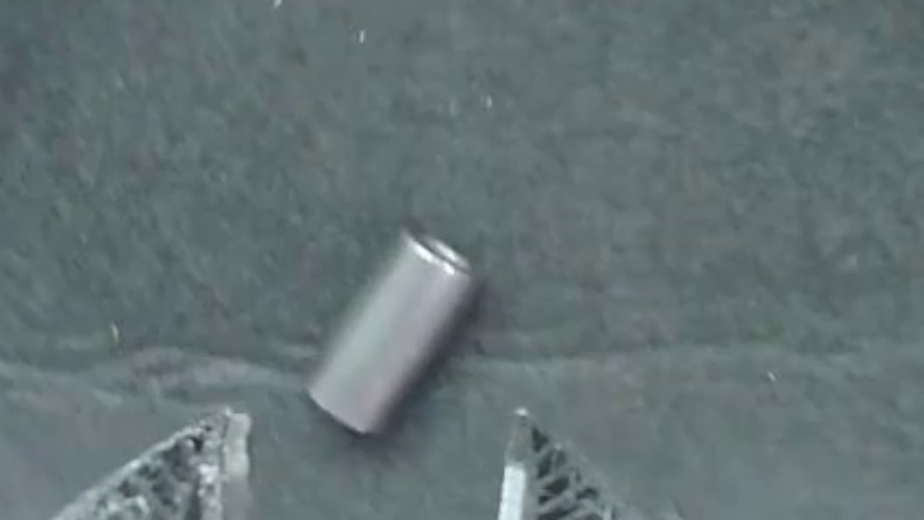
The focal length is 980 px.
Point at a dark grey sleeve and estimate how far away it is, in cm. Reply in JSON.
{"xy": [394, 333], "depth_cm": 17.6}
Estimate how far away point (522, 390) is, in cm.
17.7
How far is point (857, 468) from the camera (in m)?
0.16
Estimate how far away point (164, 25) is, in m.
0.19
